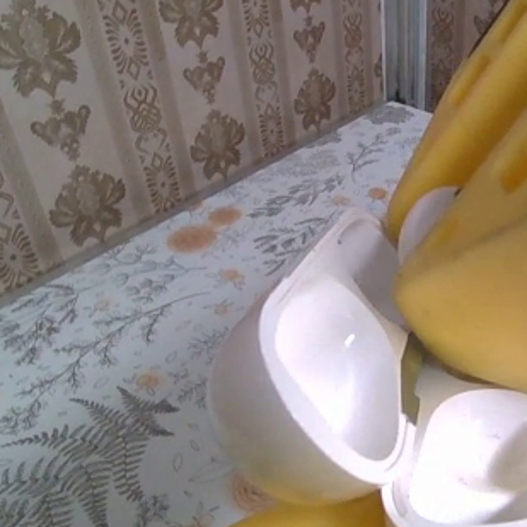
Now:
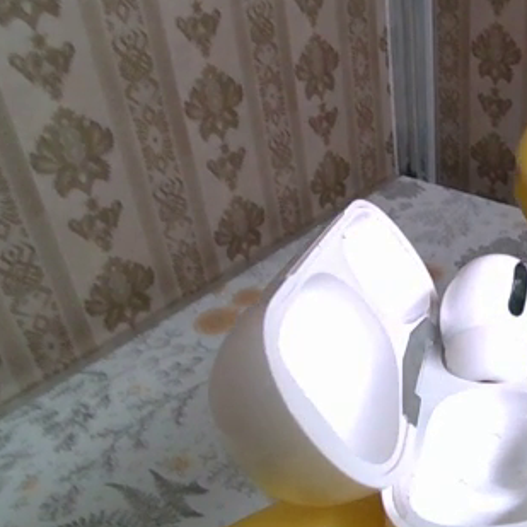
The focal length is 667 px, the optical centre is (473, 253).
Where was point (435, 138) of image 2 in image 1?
[426, 63]
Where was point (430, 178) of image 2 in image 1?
[419, 104]
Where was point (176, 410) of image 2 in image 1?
[146, 327]
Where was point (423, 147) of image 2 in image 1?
[413, 71]
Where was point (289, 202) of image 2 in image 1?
[270, 121]
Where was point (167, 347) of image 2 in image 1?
[138, 263]
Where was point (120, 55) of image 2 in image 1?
out of view
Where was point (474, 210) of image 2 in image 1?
hidden
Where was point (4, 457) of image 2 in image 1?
out of view
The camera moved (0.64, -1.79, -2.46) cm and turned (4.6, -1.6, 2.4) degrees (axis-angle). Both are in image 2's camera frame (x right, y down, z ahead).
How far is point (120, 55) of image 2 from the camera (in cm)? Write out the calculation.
Match in image 1: out of view, so can't triangulate
Depth ≈ 54.2 cm
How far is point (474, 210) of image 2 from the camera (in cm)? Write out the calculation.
Match in image 1: hidden, so can't triangulate
Depth ≈ 78.8 cm
